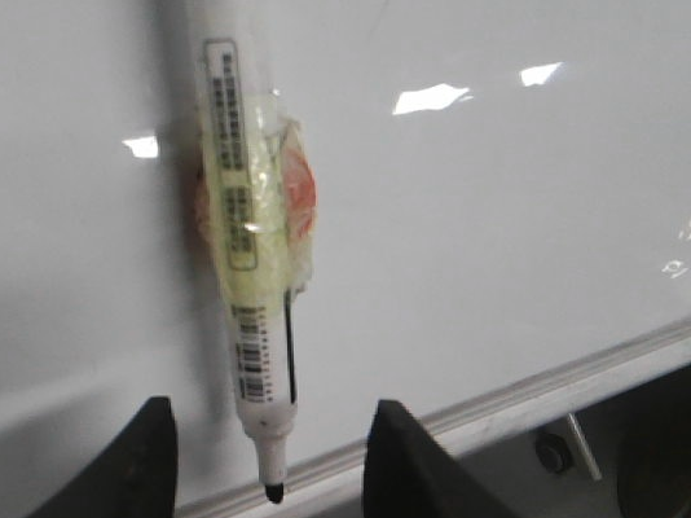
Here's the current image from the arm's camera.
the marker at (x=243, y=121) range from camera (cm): 12.9
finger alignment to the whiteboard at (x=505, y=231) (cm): 7.3 to the right, 1.1 up
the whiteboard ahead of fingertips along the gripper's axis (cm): 9.3
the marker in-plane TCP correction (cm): 0.6 to the left, 5.3 up
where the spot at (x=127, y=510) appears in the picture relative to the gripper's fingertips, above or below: below
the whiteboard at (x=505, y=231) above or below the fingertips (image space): above
